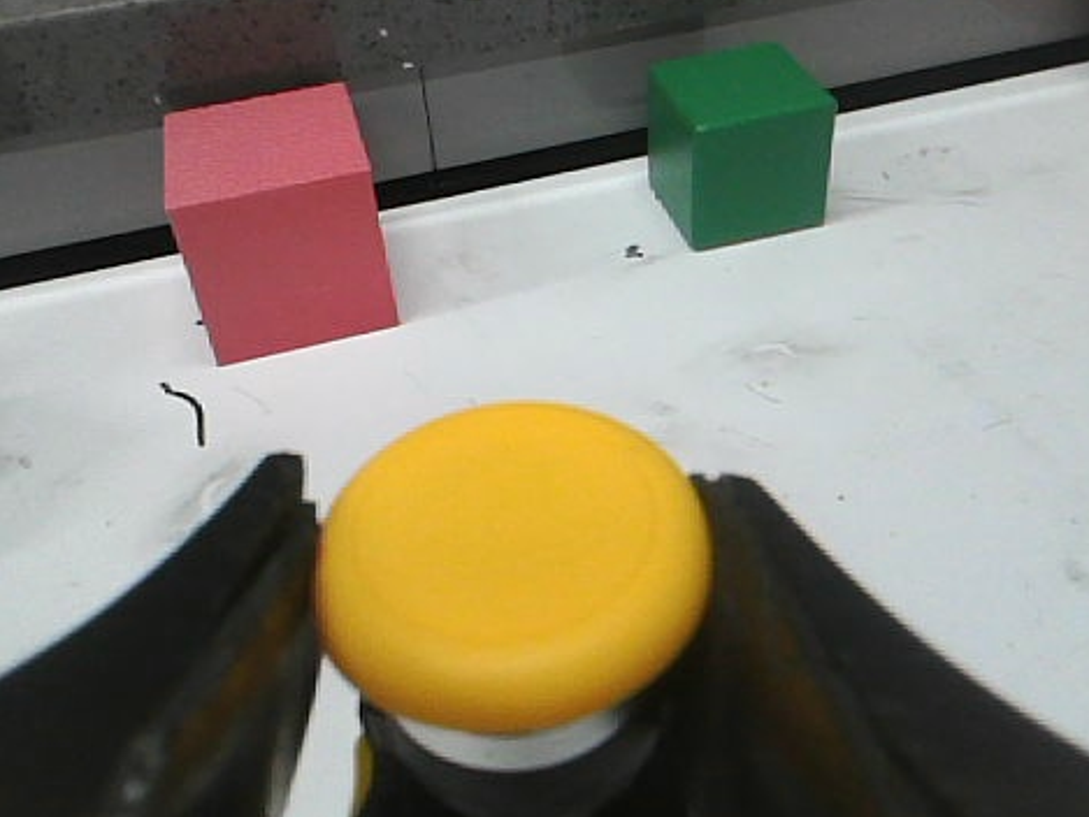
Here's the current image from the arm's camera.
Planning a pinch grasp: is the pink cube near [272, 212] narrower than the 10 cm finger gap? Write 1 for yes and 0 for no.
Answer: 1
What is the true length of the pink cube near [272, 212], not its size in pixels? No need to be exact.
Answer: 8 cm.
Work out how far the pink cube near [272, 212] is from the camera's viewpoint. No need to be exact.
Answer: 33 cm.
